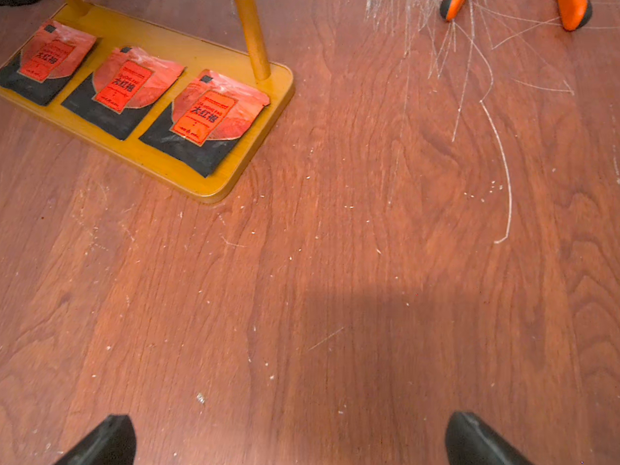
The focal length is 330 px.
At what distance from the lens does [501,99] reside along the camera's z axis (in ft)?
0.927

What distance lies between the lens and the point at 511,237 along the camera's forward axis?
0.237 m

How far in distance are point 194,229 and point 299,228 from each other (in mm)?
80

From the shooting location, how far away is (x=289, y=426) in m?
0.195

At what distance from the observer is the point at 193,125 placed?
27.1 centimetres

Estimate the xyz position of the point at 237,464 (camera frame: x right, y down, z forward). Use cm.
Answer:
(-4.3, 12.7, 18.7)

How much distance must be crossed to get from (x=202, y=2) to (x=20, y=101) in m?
0.201

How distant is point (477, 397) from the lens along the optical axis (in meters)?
0.198

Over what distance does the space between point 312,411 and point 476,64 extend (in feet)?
0.956

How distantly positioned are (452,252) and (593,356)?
0.095 meters

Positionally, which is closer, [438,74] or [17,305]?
[17,305]

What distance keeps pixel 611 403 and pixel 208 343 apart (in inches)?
9.47

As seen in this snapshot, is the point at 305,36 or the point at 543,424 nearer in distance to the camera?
the point at 543,424

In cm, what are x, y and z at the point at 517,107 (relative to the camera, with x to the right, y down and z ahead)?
(16.4, -9.3, 27.9)

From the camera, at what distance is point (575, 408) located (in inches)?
7.67

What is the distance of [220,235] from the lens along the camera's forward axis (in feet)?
0.807

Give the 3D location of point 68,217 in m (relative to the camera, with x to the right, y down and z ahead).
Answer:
(-0.196, -0.011, 0.259)

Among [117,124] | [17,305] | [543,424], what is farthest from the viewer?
[117,124]

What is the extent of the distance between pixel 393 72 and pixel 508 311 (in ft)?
0.666

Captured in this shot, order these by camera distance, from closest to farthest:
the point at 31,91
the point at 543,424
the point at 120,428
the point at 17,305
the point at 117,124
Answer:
1. the point at 120,428
2. the point at 543,424
3. the point at 17,305
4. the point at 117,124
5. the point at 31,91

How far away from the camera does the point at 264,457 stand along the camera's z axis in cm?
18.9

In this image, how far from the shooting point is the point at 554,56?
29.7 cm

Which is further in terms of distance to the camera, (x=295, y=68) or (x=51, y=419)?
(x=295, y=68)
